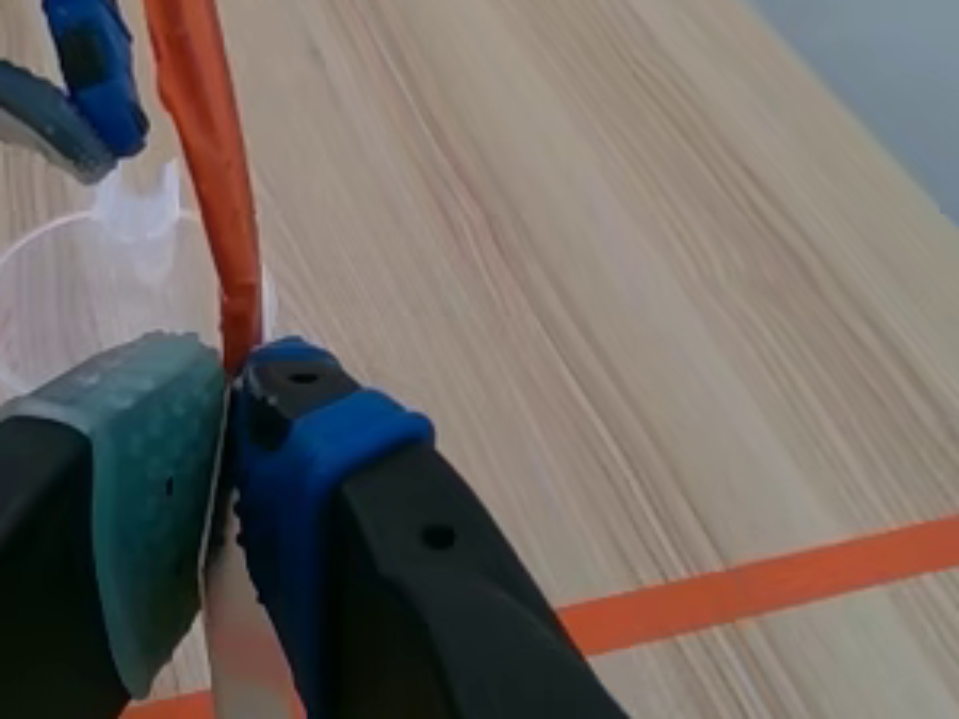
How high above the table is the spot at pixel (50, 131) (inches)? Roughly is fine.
9 in
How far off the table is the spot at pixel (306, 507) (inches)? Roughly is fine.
11 in
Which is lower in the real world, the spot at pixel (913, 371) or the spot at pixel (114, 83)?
the spot at pixel (913, 371)
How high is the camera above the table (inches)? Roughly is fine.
14 in
